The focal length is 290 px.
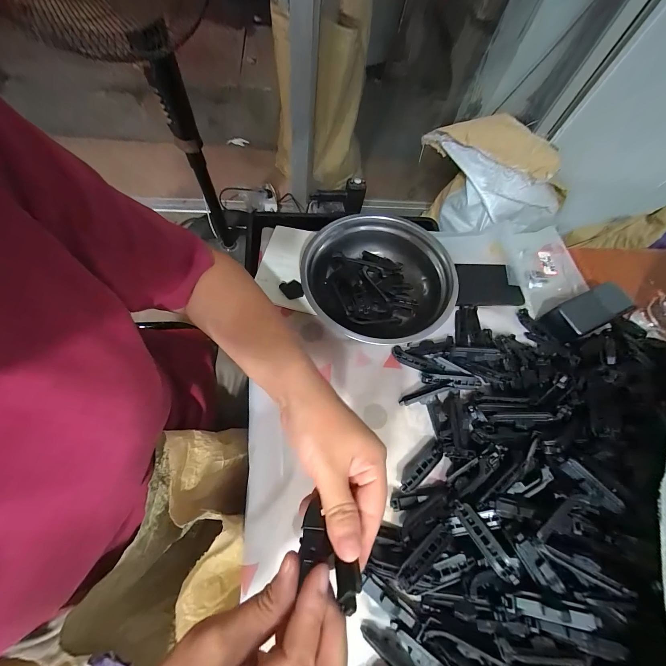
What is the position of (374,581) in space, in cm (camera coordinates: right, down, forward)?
(4.3, 25.2, 29.0)

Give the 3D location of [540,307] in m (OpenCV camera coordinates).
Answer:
(0.346, -0.042, 0.476)

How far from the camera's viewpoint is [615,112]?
859 millimetres

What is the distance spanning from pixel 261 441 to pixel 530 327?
42.3 centimetres

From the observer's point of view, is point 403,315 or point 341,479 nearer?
point 341,479

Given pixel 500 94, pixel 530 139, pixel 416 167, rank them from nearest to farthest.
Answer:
1. pixel 530 139
2. pixel 500 94
3. pixel 416 167

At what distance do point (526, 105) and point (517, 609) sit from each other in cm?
143.0

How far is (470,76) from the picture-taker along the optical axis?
1.098 metres

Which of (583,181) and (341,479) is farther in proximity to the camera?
(583,181)

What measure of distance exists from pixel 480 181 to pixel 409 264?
0.715 metres

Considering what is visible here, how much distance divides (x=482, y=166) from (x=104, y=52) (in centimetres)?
95.0

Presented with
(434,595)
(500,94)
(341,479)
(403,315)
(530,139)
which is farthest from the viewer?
(500,94)

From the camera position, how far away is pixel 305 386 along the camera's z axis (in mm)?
213

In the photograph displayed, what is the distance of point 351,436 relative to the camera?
0.195m

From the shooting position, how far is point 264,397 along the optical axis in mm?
335

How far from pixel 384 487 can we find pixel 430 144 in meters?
1.084

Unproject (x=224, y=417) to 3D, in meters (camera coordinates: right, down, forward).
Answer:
(-0.168, 0.130, 0.443)

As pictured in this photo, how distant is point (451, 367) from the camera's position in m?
0.397

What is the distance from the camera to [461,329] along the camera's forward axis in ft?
1.427

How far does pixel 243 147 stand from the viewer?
1.427 meters

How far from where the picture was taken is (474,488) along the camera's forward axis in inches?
12.53

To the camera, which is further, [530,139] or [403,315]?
[530,139]

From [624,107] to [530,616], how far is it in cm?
128.4
